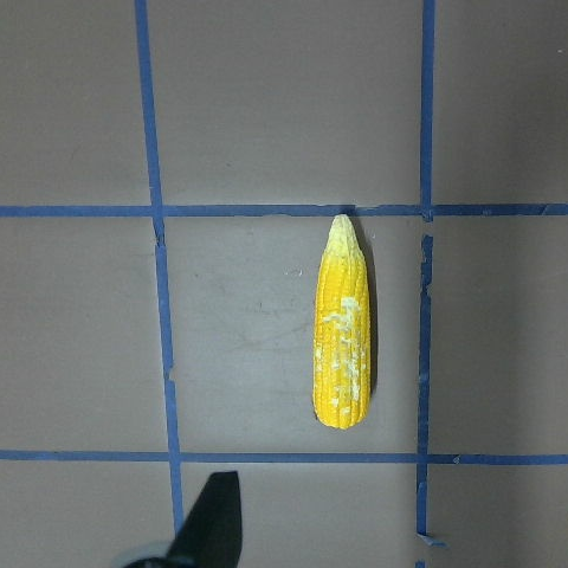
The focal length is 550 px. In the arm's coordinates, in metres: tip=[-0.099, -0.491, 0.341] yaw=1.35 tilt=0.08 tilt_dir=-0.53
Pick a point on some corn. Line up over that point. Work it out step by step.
Corn: pixel (342, 308)
Going straight down, the gripper lands at: (383, 282)
Gap right in the picture ≈ -0.035 m
Gap up in the picture ≈ -0.014 m
Picture right, in the arm's axes = (cos(yaw), sin(yaw)) = (cos(1.35), sin(1.35)) = (0.219, 0.976)
Picture up, in the arm's axes = (-sin(yaw), cos(yaw)) = (-0.976, 0.219)
Move = gap right × picture right + gap up × picture up = -0.035 × (0.219, 0.976) + (-0.014) × (-0.976, 0.219) = (0.006, -0.037) m
New position = tip + move = (-0.099, -0.491) + (0.006, -0.037) = (-0.093, -0.528) m
Distance to move = √(0.006² + (-0.037)²) = 0.037 m
Lined up to begin with (within 0.02 m)? 0.037 ≥ 0.02, so no
